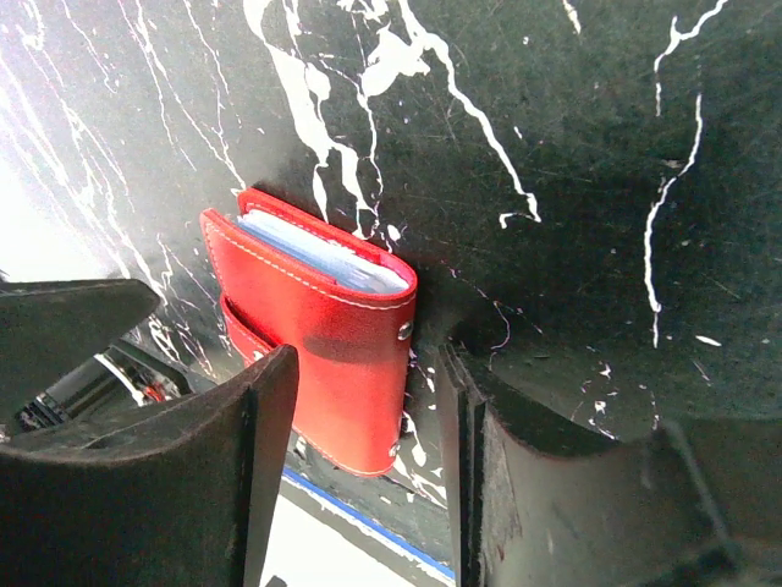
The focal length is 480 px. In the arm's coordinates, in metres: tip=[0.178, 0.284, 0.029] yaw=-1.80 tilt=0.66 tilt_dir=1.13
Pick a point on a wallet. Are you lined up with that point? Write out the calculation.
Wallet: pixel (348, 333)
Spot straight below the gripper: (365, 352)
Offset right in the picture ≈ -0.001 m
Offset up in the picture ≈ 0.013 m
Picture right, in the arm's axes = (cos(yaw), sin(yaw)) = (cos(-1.80), sin(-1.80)) = (-0.227, -0.974)
Picture up, in the arm's axes = (-sin(yaw), cos(yaw)) = (0.974, -0.227)
Move = offset right × picture right + offset up × picture up = -0.001 × (-0.227, -0.974) + 0.013 × (0.974, -0.227) = (0.013, -0.002) m
Target = tip + move = (0.178, 0.284) + (0.013, -0.002) = (0.191, 0.282) m
Distance to move = √(0.013² + (-0.002)²) = 0.013 m
Lined up (within 0.02 m)? 0.013 < 0.02, so yes
